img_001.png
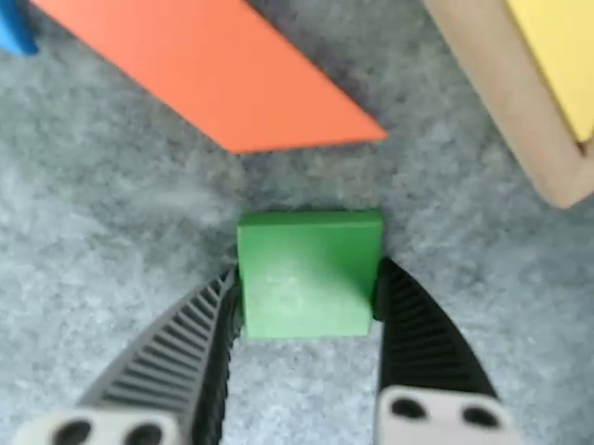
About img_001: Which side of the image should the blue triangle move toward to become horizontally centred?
Right.

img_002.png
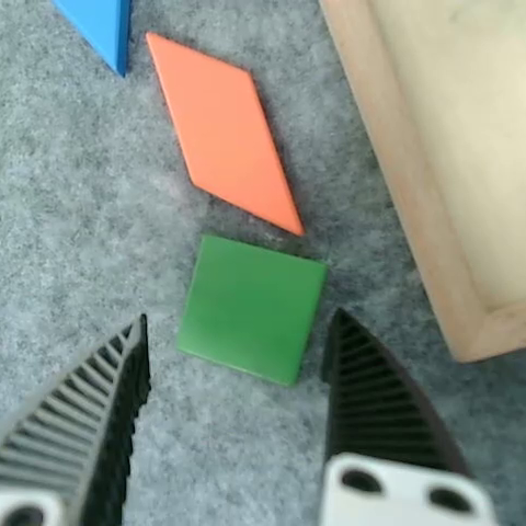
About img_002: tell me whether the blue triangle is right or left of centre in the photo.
Left.

